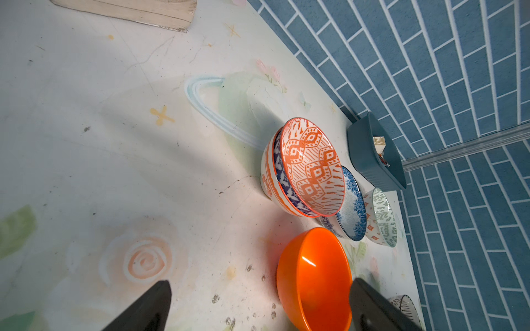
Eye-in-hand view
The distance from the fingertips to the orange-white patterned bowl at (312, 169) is 206 mm.
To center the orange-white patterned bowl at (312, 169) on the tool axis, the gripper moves 79 mm right and 28 mm down.
